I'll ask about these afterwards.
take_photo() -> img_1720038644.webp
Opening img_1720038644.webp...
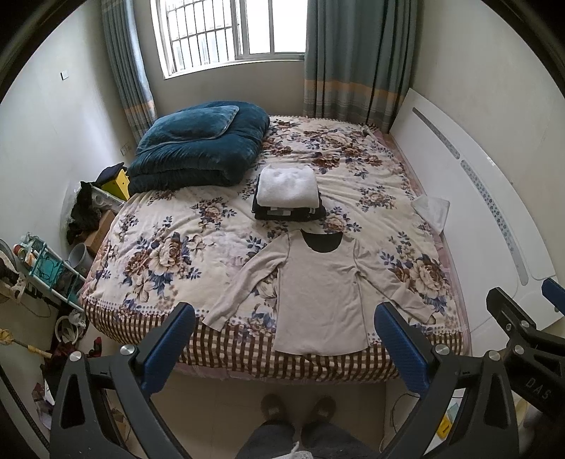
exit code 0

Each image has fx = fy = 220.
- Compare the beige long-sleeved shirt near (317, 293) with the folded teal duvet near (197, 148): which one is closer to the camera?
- The beige long-sleeved shirt.
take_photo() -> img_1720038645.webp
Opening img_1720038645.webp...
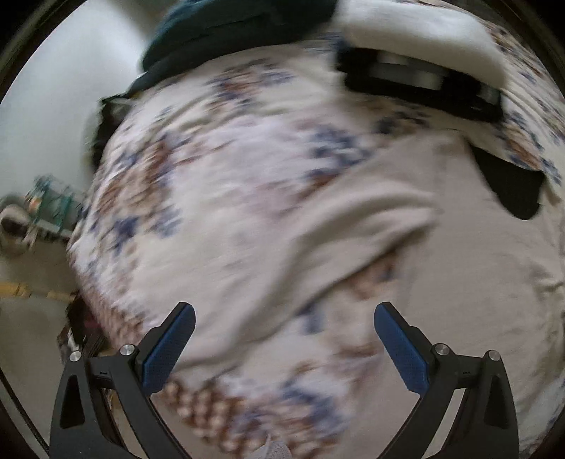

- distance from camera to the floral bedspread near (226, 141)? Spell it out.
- Thirty-two centimetres.
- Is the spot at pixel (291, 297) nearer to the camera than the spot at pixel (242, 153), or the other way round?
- The spot at pixel (291, 297).
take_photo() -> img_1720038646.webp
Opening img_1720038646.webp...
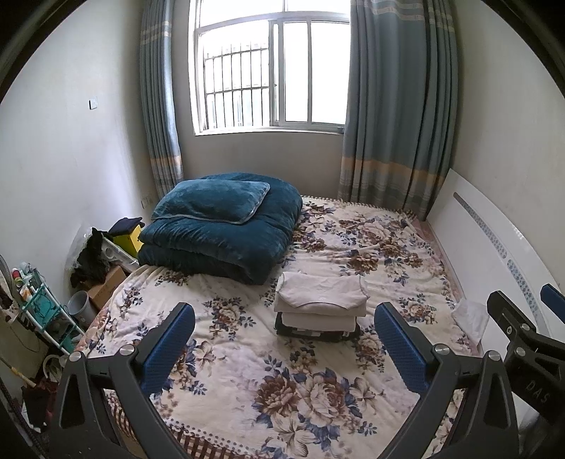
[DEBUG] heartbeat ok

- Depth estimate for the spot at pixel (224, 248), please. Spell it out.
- Eighty-seven centimetres.
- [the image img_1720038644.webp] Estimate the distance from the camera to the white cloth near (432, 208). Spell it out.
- Ninety-six centimetres.
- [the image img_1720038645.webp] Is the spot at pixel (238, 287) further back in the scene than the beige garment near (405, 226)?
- Yes.
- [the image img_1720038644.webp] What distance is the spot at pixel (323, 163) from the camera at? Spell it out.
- One hundred seventeen centimetres.
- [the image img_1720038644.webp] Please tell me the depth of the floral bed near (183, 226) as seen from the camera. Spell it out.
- Ninety-three centimetres.
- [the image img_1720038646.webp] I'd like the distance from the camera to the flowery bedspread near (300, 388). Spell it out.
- Fifty-eight centimetres.
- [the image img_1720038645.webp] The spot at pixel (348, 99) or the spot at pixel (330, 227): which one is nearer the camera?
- The spot at pixel (330, 227).
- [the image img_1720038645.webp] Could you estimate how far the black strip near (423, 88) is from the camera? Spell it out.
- Twenty centimetres.
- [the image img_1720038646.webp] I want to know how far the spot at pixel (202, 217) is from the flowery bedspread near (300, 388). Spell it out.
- Eighty-seven centimetres.
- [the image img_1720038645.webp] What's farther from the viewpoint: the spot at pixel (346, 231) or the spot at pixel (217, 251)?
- The spot at pixel (217, 251).
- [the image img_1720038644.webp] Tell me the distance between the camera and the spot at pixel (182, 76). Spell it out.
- One hundred forty-eight centimetres.
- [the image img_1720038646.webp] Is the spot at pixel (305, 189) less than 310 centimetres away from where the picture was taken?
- Yes.
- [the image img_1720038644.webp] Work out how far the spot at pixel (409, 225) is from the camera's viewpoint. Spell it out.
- Ninety-two centimetres.
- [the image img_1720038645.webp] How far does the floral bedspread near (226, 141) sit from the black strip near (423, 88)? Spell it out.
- Thirty-two centimetres.
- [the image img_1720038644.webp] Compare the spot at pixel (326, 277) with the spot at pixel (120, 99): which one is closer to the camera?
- The spot at pixel (326, 277).
